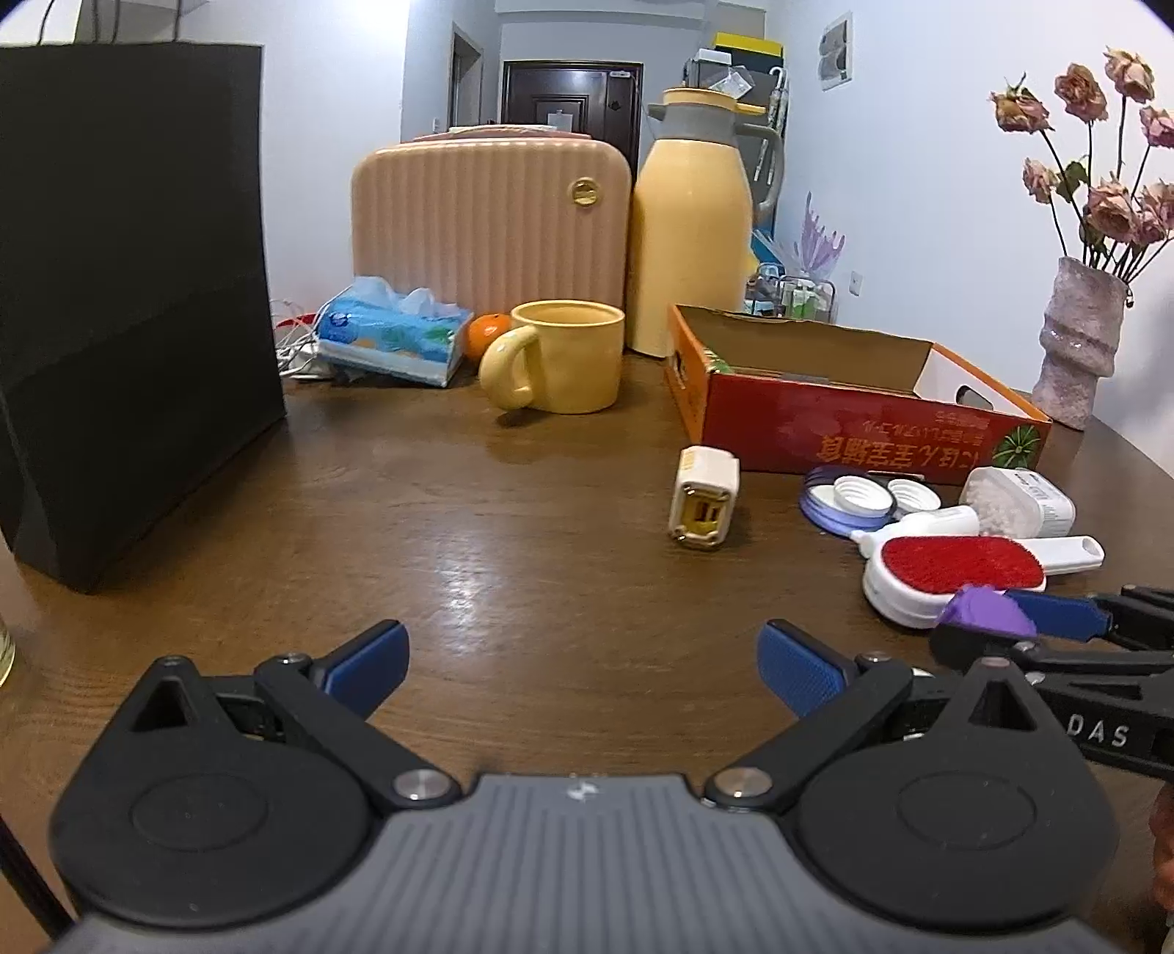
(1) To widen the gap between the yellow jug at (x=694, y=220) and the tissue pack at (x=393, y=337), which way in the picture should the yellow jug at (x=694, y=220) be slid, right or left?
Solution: right
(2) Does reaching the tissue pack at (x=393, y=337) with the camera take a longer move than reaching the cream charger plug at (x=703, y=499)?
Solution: yes
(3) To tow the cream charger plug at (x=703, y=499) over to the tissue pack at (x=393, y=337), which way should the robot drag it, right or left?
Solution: left
